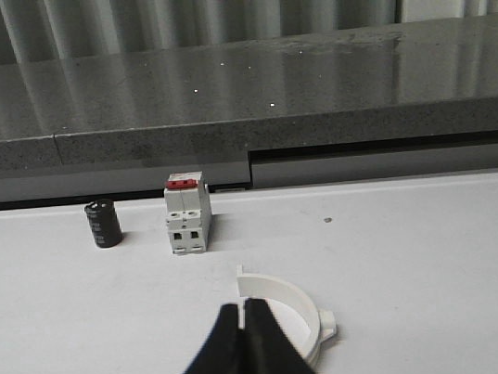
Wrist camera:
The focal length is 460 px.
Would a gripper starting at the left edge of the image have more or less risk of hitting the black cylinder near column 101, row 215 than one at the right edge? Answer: more
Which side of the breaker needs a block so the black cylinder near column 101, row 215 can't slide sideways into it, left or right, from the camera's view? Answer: left
